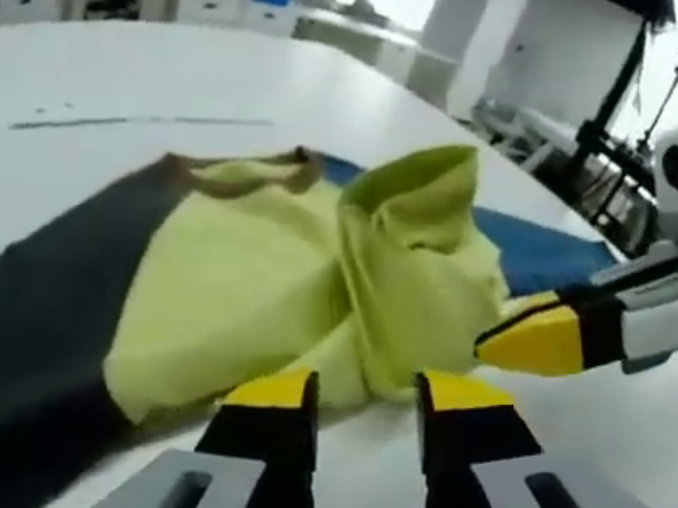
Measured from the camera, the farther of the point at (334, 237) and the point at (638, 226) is the point at (638, 226).
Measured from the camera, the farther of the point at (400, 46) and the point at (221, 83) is the point at (400, 46).
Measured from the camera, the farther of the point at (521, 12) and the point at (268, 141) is the point at (521, 12).
